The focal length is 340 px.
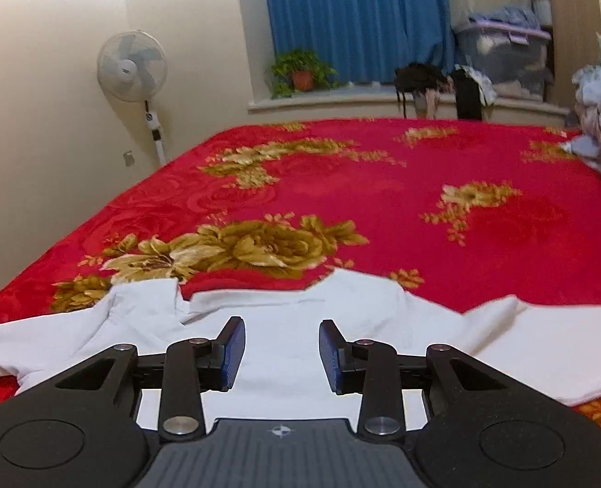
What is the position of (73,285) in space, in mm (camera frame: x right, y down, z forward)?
(-387, 71, 490)

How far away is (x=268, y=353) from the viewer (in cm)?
32.6

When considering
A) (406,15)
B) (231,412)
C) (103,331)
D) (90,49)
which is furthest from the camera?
(406,15)

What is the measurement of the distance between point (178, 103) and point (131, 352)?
85.61 inches

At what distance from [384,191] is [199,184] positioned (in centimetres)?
47.3

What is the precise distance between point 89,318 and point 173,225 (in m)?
0.313

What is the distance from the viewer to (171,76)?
1.842m

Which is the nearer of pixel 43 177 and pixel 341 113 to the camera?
pixel 43 177

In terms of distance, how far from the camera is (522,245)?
19.02 inches

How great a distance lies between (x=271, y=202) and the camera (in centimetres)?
70.2

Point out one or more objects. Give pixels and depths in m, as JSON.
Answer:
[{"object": "red flowered bedspread", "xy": [377, 195], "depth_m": 0.690}, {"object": "standing fan", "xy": [132, 72], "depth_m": 1.547}, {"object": "potted plant", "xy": [302, 70], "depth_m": 2.050}, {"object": "white long-sleeved shirt", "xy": [286, 332], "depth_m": 0.355}]

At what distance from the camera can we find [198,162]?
1.058m

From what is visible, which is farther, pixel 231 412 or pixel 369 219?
pixel 369 219

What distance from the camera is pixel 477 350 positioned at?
30.6 centimetres

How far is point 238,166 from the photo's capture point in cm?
95.4

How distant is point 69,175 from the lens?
1.489 m

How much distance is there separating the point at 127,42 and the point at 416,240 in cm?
182.5

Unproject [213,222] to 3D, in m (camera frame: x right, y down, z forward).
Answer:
(-0.169, -0.042, 0.652)
